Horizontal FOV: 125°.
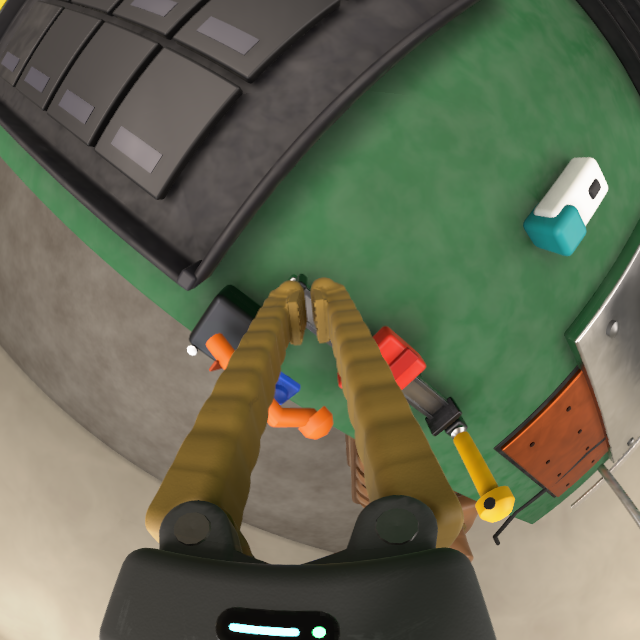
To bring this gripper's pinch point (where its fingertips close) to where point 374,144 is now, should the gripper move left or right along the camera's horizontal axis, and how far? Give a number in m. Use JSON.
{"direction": "right", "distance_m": 0.065}

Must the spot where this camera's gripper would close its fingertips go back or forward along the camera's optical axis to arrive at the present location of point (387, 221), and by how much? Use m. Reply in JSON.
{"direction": "forward", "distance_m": 0.062}

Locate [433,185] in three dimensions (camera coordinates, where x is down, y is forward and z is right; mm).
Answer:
(-146, 279, 123)

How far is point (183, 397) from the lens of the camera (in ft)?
4.422

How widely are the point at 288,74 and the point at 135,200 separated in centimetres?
21.6

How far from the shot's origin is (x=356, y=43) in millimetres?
211

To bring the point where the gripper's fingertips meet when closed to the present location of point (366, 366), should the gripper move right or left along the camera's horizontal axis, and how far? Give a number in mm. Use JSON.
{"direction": "right", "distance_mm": 28}

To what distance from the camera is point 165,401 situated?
1360 millimetres

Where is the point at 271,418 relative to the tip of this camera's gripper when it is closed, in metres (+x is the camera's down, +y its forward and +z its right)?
(0.096, 0.008, -0.033)

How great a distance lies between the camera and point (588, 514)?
106.2 centimetres

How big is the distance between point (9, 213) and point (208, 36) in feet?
6.003

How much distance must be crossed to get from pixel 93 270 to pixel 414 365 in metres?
1.429

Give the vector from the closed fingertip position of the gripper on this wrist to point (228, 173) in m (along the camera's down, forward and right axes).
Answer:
(-0.139, 0.033, -0.085)

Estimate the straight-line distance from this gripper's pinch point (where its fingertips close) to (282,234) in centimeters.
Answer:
10.7

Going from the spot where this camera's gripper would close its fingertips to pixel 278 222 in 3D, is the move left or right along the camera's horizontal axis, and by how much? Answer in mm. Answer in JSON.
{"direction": "left", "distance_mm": 35}

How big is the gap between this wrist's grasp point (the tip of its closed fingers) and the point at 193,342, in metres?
0.141

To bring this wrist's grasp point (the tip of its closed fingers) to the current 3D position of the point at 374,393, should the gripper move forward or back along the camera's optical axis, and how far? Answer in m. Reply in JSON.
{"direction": "back", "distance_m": 0.133}

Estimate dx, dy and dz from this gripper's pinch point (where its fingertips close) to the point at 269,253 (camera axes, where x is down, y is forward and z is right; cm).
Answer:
(-6.0, 7.3, -4.5)

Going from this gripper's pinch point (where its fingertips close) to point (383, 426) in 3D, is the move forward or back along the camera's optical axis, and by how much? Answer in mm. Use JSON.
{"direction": "back", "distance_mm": 148}

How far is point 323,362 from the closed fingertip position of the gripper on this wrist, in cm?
14.1
